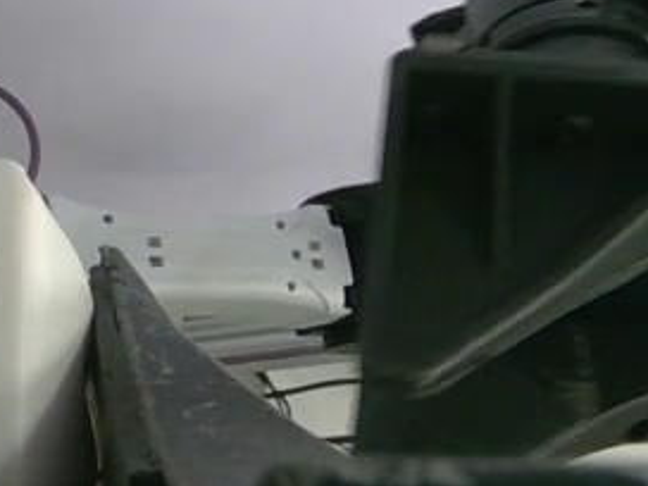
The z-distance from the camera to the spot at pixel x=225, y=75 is 30.6 inches.
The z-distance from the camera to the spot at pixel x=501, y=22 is 12.4 inches.
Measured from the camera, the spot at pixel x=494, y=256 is 8.5 inches away.
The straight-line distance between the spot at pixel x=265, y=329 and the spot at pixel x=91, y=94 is 11.2 inches.
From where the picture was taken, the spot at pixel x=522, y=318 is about 8.2 inches away.
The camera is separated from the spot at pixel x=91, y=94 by 30.0 inches.
